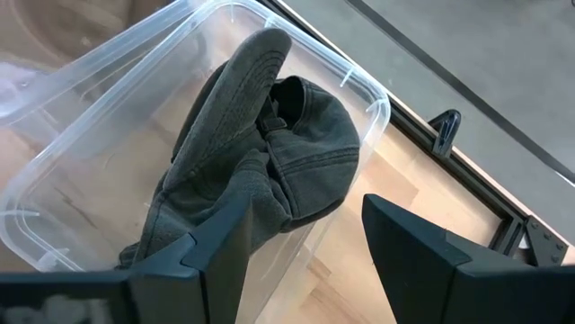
Operator: The spot at column 223, row 22 or the dark cap at pixel column 260, row 171: which one is nearer the camera?
Robot: Looks like the dark cap at pixel column 260, row 171.
Operator: In this picture, how far from the camera is the spot at column 246, row 304, in centimetres?
Robot: It's 31.7 cm away.
Operator: checking depth order, the spot at column 454, row 106 or the spot at column 442, row 210 nearer the camera?
Robot: That would be the spot at column 442, row 210.
Operator: Compute the norm of the vector from the spot at column 454, row 106 to the dark cap at pixel column 260, row 171. In centimetres, please.
Robot: Roughly 175.3 cm in a straight line.
